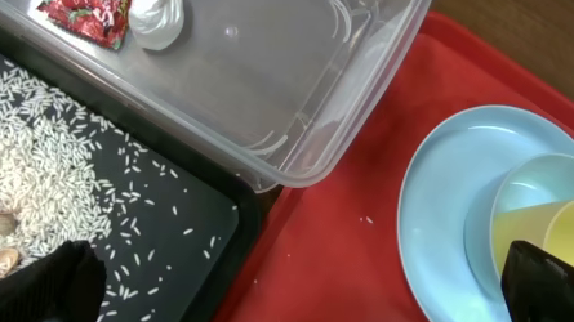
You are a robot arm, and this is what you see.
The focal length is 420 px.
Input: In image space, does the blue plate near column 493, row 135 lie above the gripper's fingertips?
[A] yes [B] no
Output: A
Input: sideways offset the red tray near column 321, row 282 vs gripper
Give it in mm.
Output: right by 12 millimeters
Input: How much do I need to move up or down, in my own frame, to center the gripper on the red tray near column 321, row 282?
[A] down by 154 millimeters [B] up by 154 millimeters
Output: A
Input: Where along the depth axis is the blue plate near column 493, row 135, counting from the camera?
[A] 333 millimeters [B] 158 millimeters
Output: A
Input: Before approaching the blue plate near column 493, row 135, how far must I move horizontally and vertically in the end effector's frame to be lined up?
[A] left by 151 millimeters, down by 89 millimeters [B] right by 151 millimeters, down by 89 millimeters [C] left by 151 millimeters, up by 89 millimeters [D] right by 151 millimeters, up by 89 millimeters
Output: B
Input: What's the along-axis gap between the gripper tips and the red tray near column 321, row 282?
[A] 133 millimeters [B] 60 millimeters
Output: A
